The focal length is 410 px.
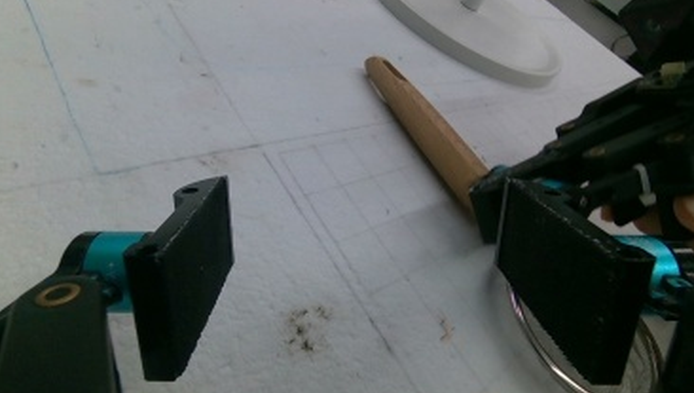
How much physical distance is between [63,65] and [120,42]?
30 mm

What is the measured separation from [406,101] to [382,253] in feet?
0.321

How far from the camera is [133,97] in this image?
16.4 cm

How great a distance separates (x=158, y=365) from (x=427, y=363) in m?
0.108

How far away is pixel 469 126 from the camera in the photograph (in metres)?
0.270

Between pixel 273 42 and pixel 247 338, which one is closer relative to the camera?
pixel 247 338

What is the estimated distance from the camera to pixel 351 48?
0.883 feet

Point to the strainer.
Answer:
(577, 386)

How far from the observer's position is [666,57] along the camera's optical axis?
0.179 meters

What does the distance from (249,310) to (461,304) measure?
88mm

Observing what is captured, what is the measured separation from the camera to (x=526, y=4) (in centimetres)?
54.8

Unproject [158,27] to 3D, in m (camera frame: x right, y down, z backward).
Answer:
(-0.095, -0.085, -0.199)

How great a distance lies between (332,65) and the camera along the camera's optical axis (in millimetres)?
246

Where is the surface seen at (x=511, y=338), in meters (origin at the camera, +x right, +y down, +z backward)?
(0.066, 0.058, -0.171)

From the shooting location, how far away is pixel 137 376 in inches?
4.12

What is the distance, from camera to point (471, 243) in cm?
19.7

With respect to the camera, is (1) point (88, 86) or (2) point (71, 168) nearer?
(2) point (71, 168)

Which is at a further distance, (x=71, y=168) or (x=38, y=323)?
(x=71, y=168)
